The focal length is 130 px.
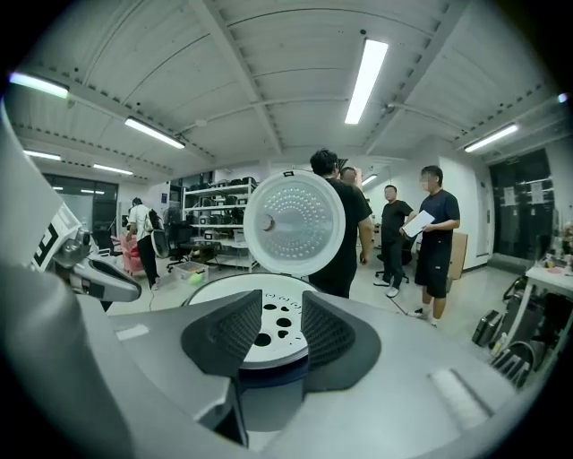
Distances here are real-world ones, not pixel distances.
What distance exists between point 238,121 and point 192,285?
9.684ft

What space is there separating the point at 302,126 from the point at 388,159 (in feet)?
7.40

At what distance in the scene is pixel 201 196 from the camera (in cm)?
329.5

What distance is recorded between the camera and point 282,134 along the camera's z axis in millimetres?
2472

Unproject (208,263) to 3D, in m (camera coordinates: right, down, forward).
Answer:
(-1.736, 0.868, 2.805)

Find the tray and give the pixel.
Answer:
[273, 323]

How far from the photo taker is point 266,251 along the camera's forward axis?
1.175 feet

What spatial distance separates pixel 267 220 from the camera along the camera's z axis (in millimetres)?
356

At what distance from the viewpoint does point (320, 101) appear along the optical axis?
5.148 ft

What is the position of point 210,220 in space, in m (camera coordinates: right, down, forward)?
(-1.788, -0.104, 3.074)

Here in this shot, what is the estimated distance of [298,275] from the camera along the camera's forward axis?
1.006 ft

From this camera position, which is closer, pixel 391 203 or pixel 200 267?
pixel 391 203

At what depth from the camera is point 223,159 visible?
328.7 centimetres

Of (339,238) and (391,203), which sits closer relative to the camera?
(339,238)

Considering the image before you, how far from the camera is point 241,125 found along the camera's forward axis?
2.09m

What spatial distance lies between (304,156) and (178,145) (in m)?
2.66

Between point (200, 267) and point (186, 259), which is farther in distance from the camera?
point (186, 259)

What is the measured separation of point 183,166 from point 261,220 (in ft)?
15.41
